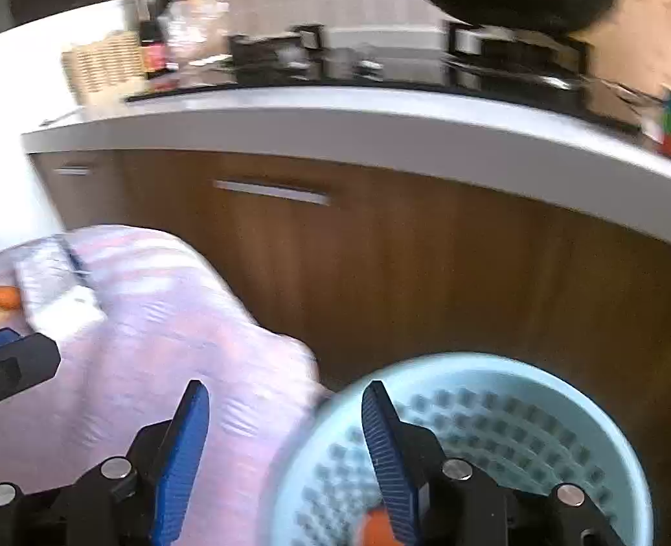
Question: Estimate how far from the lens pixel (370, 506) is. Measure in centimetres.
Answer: 37.3 cm.

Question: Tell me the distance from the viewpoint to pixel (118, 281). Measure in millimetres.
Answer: 328 mm.

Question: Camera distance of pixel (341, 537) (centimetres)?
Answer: 33.1 cm.

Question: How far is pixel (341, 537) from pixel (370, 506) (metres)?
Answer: 0.053 m.

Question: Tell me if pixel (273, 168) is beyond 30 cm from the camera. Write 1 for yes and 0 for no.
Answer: 1

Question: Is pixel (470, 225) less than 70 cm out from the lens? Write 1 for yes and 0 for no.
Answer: 1

